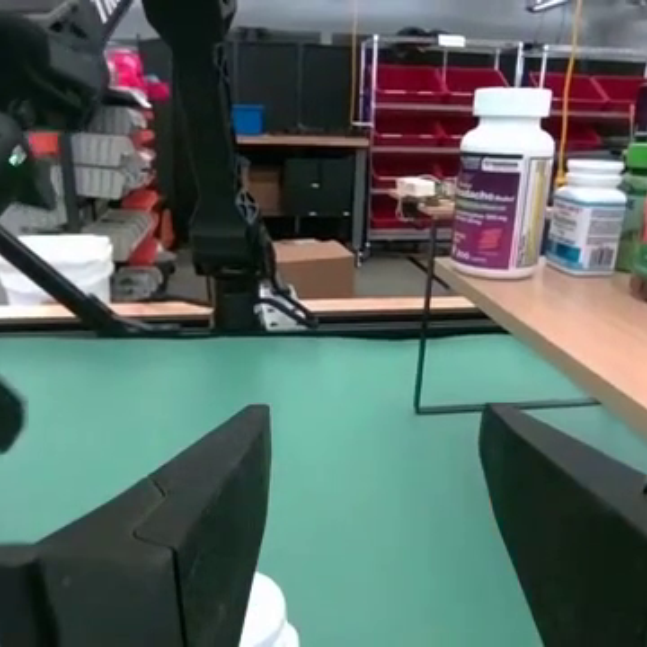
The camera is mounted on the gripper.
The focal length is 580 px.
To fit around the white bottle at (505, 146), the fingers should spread 6 cm.
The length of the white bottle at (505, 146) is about 13 cm.
